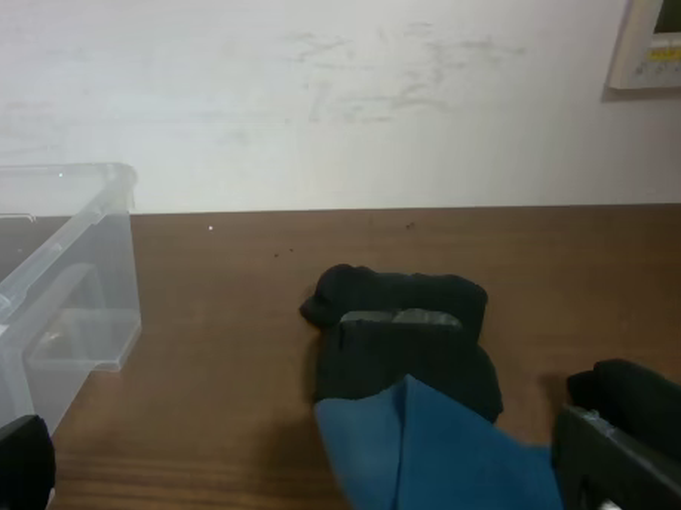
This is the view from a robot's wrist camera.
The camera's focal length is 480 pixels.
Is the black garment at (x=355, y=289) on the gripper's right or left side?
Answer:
Right!
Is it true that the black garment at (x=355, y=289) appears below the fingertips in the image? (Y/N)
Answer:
N.
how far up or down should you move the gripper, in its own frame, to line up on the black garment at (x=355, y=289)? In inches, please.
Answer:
It's 4.5 in down.
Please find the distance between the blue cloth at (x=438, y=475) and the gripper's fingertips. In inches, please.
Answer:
About 5.3 in.
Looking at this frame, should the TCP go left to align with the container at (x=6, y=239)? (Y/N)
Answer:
Y.
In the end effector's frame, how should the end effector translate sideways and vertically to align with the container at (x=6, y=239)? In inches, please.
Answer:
The gripper should go 9.3 in left and 3.1 in down.
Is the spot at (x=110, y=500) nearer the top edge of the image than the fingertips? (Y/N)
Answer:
N.
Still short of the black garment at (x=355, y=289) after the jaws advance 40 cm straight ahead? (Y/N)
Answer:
N.
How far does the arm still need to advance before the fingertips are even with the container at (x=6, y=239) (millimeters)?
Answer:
309 mm along the approach axis.
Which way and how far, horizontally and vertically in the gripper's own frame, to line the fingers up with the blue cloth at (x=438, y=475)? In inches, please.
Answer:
It's 2.6 in right and 3.6 in down.
